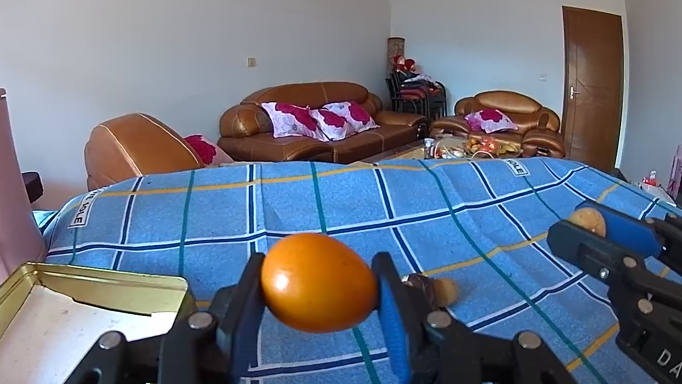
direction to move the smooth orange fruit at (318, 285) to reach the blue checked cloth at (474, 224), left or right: right
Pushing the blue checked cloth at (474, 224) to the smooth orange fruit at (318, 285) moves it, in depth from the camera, closer
